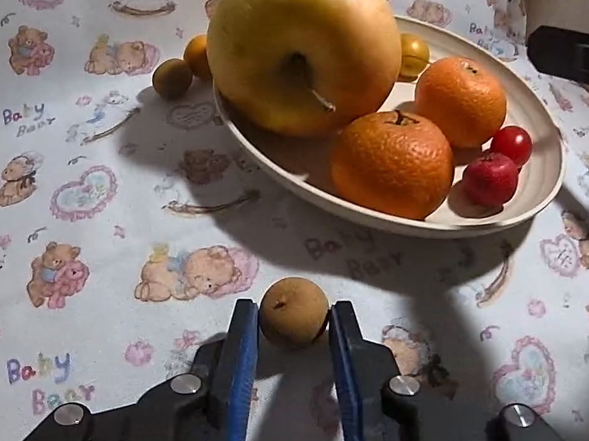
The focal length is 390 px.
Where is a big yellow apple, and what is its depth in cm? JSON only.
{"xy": [303, 36], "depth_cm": 13.8}
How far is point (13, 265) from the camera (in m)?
0.142
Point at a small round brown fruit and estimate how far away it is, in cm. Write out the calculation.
Position in the image: (296, 307)
Edges: (294, 277), (294, 348)
Apparent size = 348 - 277 = 71 px
Real size ≈ 2.3 cm
Depth = focal length * real size / apparent size = 390 * 2.3 / 71 = 12.6 cm
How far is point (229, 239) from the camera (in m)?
0.158
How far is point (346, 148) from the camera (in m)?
0.147
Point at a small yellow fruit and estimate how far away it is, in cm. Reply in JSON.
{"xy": [415, 48], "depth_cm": 22.3}
